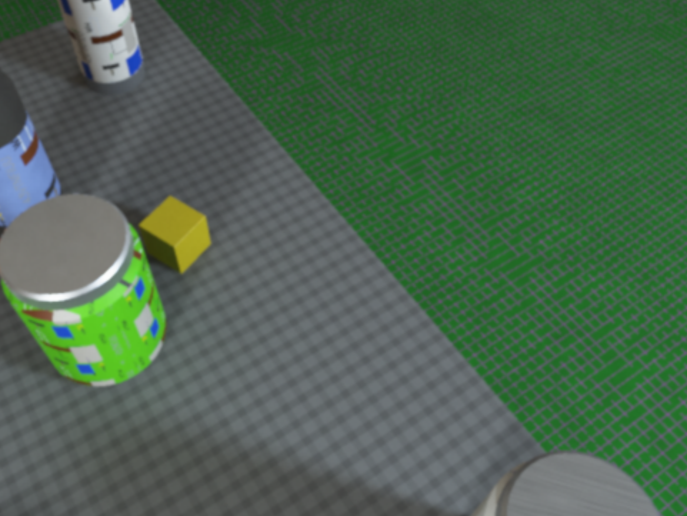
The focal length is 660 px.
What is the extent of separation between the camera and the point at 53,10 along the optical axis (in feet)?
6.248

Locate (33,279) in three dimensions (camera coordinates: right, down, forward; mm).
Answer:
(-176, 12, 365)

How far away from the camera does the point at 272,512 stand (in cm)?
41.1

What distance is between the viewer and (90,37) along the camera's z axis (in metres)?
0.569

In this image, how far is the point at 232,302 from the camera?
497 millimetres

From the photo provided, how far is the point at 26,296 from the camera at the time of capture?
0.360 m

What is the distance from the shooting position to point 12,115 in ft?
1.370

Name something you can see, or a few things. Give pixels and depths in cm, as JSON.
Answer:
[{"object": "block", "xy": [174, 233], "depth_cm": 48.7}, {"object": "jar", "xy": [83, 288], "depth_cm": 36.3}]

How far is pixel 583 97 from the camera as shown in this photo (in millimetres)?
1776

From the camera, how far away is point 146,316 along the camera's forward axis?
16.72 inches
